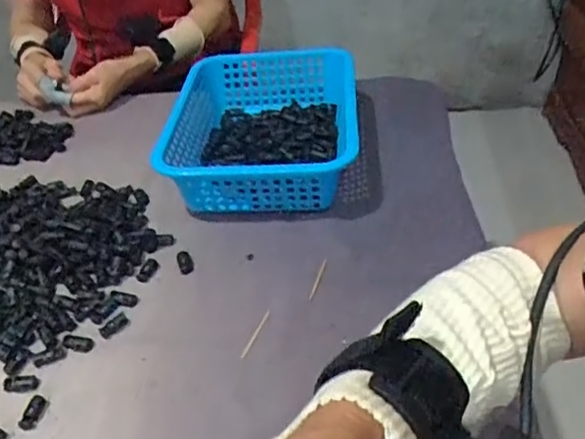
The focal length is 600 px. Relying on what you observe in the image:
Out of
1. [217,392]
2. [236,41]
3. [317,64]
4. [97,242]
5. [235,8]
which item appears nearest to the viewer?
[217,392]

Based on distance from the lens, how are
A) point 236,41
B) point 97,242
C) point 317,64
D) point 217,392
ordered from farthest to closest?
point 236,41 → point 317,64 → point 97,242 → point 217,392

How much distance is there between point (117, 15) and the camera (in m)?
1.005

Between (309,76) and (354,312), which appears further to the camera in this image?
(309,76)

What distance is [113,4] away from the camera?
3.272 ft

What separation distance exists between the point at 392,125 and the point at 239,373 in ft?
1.207

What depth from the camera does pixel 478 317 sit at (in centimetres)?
27.6

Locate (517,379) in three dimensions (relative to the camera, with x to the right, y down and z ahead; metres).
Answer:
(0.102, 0.073, 0.280)

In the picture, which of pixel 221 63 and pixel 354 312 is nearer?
pixel 354 312

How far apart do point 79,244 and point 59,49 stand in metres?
0.623

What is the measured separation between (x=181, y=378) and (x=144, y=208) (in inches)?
9.95

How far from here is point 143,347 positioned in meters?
0.534

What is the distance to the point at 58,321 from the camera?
22.05 inches

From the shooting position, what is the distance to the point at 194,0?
39.82 inches

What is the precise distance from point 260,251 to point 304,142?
0.169 metres

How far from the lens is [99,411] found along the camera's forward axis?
1.586ft

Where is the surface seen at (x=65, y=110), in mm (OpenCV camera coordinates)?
(-340, -163, 876)

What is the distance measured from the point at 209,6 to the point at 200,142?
379 millimetres

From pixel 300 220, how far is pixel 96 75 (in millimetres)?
421

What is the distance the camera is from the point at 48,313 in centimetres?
56.5

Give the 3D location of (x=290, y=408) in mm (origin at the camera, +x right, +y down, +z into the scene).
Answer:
(-2, 147, 467)

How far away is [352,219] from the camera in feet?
2.220

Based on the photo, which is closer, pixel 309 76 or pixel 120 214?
pixel 120 214
